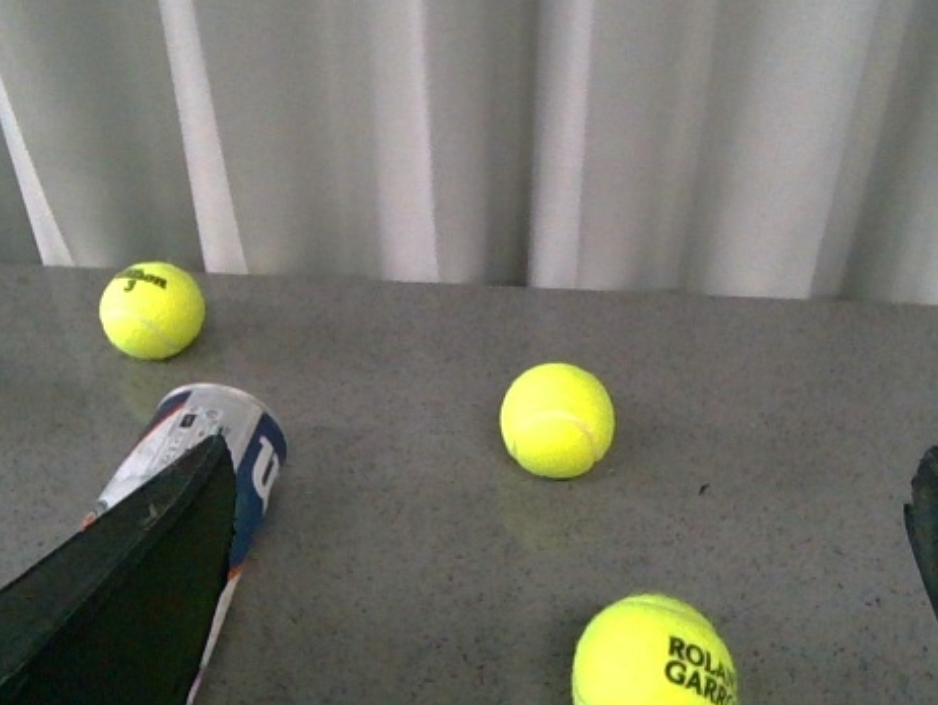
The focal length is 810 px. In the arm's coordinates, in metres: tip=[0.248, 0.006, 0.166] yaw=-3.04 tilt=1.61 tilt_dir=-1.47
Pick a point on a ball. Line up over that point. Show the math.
Ball: pixel (656, 689)
Going straight down, the gripper lands: below the picture
Offset right in the picture ≈ 0.050 m
Offset up in the picture ≈ 0.121 m
Picture right, in the arm's axes = (cos(yaw), sin(yaw)) = (cos(-3.04), sin(-3.04)) = (-0.995, -0.101)
Picture up, in the arm's axes = (-sin(yaw), cos(yaw)) = (0.101, -0.995)
Move = offset right * picture right + offset up * picture up = 0.050 * (-0.995, -0.101) + 0.121 * (0.101, -0.995) = (-0.038, -0.125) m
Target = tip + move = (0.248, 0.006) + (-0.038, -0.125) = (0.210, -0.119) m
Distance to move = sqrt((-0.038)^2 + (-0.125)^2) = 0.131 m
Lined up before the move (within 0.02 m)? 0.131 >= 0.02, so no
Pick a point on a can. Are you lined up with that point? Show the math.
Can: pixel (195, 413)
Going straight down, the gripper lands: below the picture
Offset right in the picture ≈ -0.161 m
Offset up in the picture ≈ 0.250 m
Picture right, in the arm's axes = (cos(yaw), sin(yaw)) = (cos(-3.04), sin(-3.04)) = (-0.995, -0.101)
Picture up, in the arm's axes = (-sin(yaw), cos(yaw)) = (0.101, -0.995)
Move = offset right * picture right + offset up * picture up = -0.161 * (-0.995, -0.101) + 0.250 * (0.101, -0.995) = (0.185, -0.232) m
Target = tip + move = (0.248, 0.006) + (0.185, -0.232) = (0.433, -0.226) m
Distance to move = sqrt(0.185^2 + (-0.232)^2) = 0.297 m
Lined up (within 0.02 m)? 0.297 >= 0.02, so no
